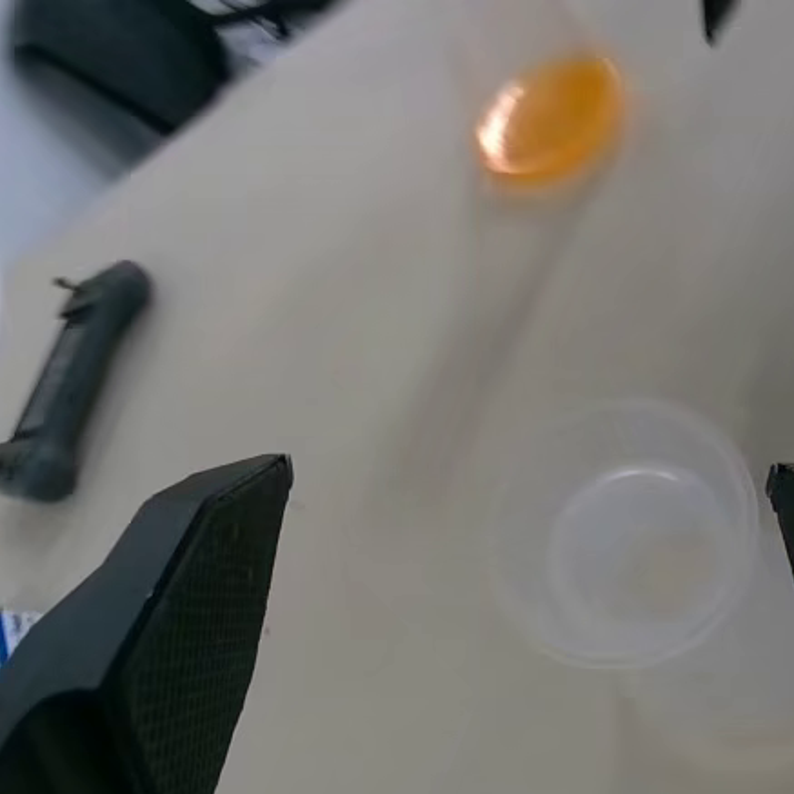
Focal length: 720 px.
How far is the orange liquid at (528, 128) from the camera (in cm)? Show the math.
True size ≈ 9.4 cm
Endpoints: (478, 145), (621, 98)
Apparent size = √((621 − 478)² + (145 − 98)²) = 151 px
Depth = focal length × true size ÷ apparent size = 720 × 9.4 ÷ 151 = 44.8 cm
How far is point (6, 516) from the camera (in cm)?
59.4
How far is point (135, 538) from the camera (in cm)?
7.0
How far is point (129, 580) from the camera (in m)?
0.064
